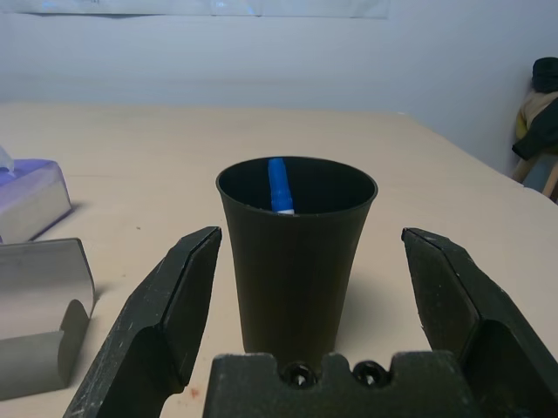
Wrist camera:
**Depth estimate for the spot at pixel (413,311), please. (in metres) Tell me briefly.**
0.26 m.

**Please give distance of the spot at pixel (298,289) from the spot at pixel (454,215). (in metres) Tell me briefly.**
Straight line: 0.31 m.

**Need to know the nearer one: the spot at pixel (536,266) or the spot at pixel (298,289). Answer in a sentence.**
I'd say the spot at pixel (298,289).

**The spot at pixel (292,206) is how far from the camera (metres)? Tell me briefly.**
Close to 0.21 m.

**Depth-wise, the spot at pixel (25,341) or the spot at pixel (454,215): which comes first? Tell me briefly.**
Should be the spot at pixel (25,341).

**How far is the spot at pixel (99,149) from me, looking through this camera (metres)? Answer in a sentence.**
It's 0.63 m away.

